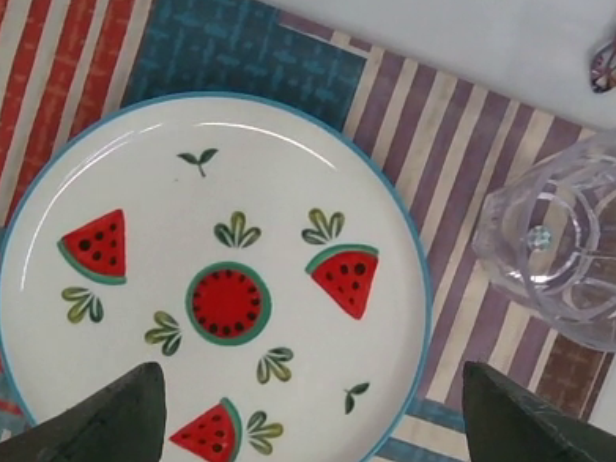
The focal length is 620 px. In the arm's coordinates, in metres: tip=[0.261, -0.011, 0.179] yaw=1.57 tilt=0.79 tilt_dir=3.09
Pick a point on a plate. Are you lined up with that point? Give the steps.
Plate: pixel (210, 237)
Going straight down, the gripper lands at: (300, 310)
Offset right in the picture ≈ -0.044 m
Offset up in the picture ≈ 0.037 m
Picture right, in the arm's axes = (cos(yaw), sin(yaw)) = (cos(1.57), sin(1.57)) = (0.001, 1.000)
Picture up, in the arm's axes = (-sin(yaw), cos(yaw)) = (-1.000, 0.001)
Move = offset right × picture right + offset up × picture up = -0.044 × (0.001, 1.000) + 0.037 × (-1.000, 0.001) = (-0.037, -0.044) m
Goal = tip + move = (0.261, -0.011) + (-0.037, -0.044) = (0.224, -0.055) m
Length of the move = √((-0.037)² + (-0.044)²) = 0.057 m
Lined up (within 0.02 m)? 0.057 ≥ 0.02, so no
